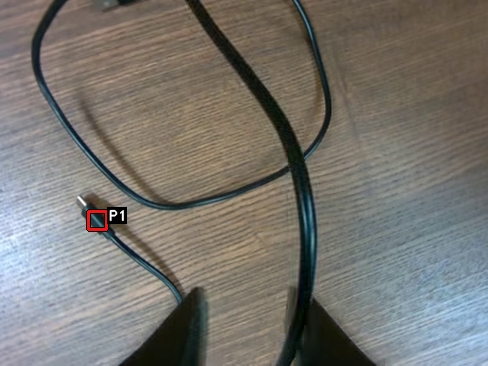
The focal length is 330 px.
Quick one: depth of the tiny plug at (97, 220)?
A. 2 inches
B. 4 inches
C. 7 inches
C.
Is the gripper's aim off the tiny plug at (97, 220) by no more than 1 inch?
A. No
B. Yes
A.
